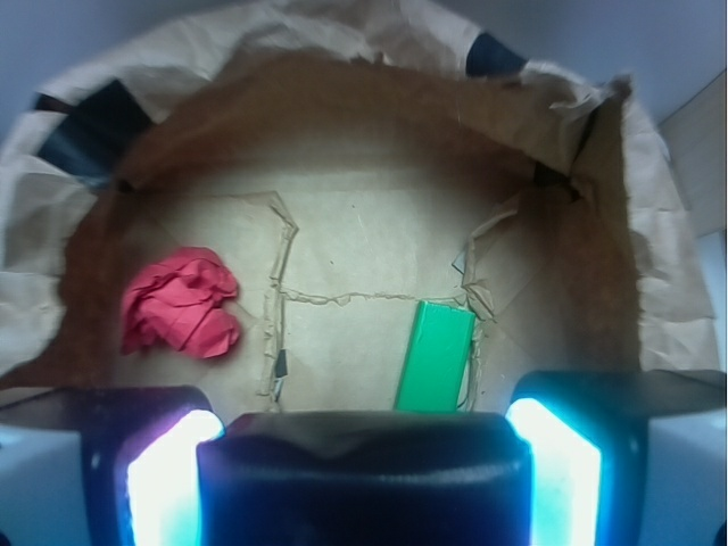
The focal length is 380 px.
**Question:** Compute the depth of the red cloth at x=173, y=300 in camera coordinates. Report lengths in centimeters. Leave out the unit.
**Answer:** 19.0

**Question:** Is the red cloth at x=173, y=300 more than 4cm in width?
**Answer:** yes

